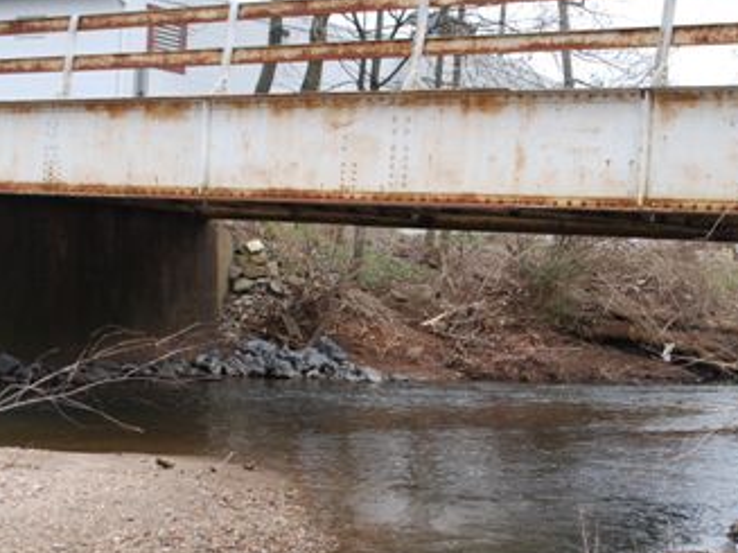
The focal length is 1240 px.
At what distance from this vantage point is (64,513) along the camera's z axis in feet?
32.5

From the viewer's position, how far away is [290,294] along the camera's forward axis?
2444cm

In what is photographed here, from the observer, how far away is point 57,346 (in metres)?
21.3

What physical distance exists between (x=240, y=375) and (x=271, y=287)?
2.89 m

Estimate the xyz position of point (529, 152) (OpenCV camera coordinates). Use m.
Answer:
(1.61, -1.24, 12.43)

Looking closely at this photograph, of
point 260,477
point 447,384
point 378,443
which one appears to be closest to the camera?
point 260,477

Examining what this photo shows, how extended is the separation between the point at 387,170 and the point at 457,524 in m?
4.12

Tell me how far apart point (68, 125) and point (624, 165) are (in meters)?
7.22

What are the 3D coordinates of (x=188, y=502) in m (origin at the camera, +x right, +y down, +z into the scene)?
(-1.57, 1.97, 10.85)

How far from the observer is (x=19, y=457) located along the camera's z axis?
1202 centimetres

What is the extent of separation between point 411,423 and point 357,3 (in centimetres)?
656

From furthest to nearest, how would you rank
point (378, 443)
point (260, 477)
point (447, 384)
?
point (447, 384)
point (378, 443)
point (260, 477)

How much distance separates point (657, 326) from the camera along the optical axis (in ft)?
84.2

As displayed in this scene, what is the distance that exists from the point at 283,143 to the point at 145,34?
38.9ft

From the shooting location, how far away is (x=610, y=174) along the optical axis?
39.5 feet

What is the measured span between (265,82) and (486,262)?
6487mm

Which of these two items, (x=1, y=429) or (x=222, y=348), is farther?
(x=222, y=348)

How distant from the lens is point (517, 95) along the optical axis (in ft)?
40.7

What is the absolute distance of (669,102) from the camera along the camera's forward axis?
11675 mm

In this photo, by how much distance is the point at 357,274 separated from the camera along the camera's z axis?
25.8m

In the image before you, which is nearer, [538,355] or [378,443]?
[378,443]

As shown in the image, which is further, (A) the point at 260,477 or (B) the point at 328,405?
(B) the point at 328,405

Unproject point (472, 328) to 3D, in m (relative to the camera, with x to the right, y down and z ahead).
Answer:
(2.13, 1.06, 25.41)
